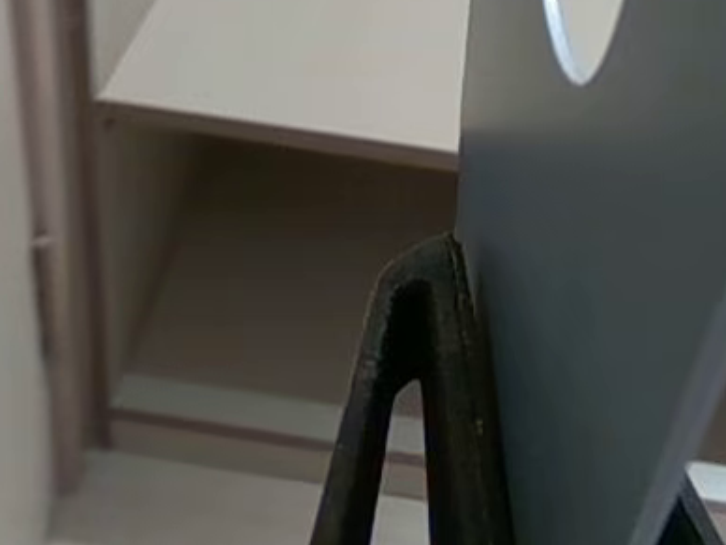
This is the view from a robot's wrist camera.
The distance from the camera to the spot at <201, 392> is 120.6 centimeters.
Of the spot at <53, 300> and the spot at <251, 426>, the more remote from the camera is the spot at <251, 426>.
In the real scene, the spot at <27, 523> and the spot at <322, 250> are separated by 48.2 centimeters, point to point.
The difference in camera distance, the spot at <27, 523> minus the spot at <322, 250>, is -33.6 centimeters.
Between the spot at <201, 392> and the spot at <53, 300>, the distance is 23.8 centimeters.
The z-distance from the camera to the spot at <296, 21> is 110.9 centimeters.
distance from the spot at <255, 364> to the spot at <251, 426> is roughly 8.5 centimeters
